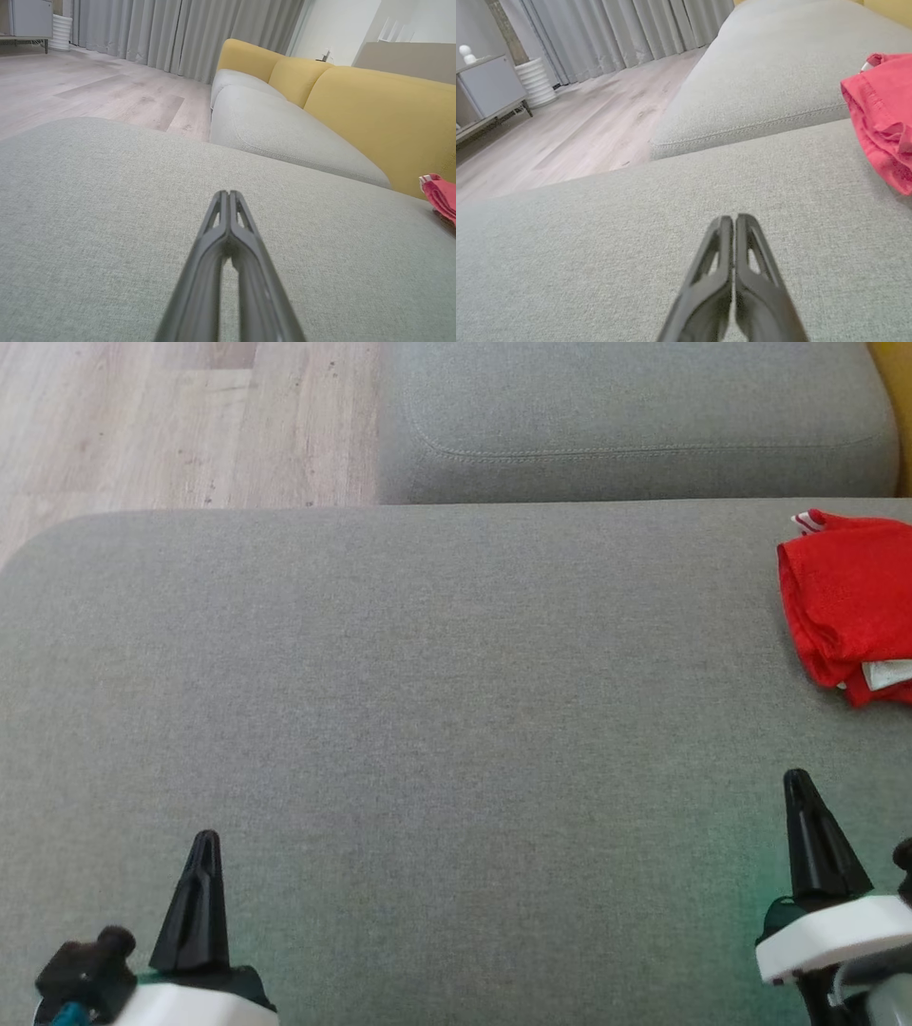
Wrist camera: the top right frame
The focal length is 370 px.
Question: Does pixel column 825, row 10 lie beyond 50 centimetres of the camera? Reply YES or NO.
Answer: YES.

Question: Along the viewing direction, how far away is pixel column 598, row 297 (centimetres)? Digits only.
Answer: 25.4

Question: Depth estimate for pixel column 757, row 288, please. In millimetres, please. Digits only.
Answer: 76

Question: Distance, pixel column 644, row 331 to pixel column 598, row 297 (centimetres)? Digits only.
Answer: 5.3

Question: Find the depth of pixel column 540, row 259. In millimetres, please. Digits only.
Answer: 328

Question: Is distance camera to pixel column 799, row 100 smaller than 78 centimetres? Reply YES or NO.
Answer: YES.

